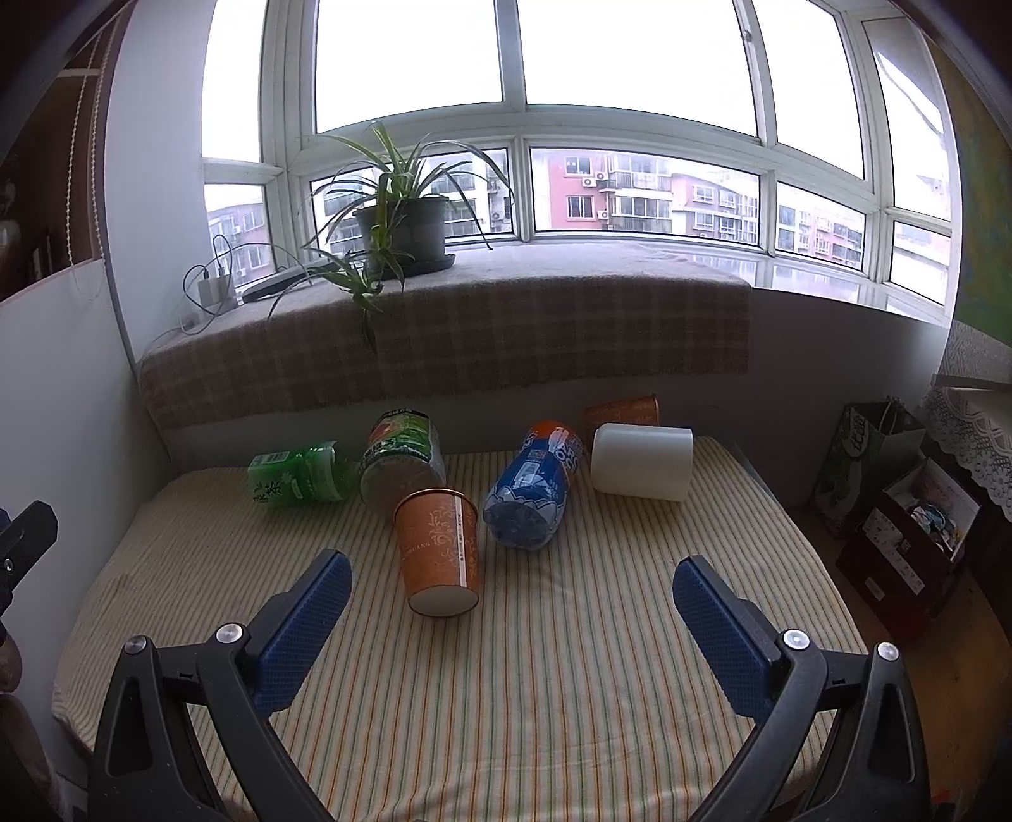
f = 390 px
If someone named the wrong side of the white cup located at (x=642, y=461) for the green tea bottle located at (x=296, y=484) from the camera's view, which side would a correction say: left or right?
left
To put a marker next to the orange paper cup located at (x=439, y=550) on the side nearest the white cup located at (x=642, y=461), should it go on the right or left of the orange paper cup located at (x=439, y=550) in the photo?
right
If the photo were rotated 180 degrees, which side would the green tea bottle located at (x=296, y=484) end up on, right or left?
right
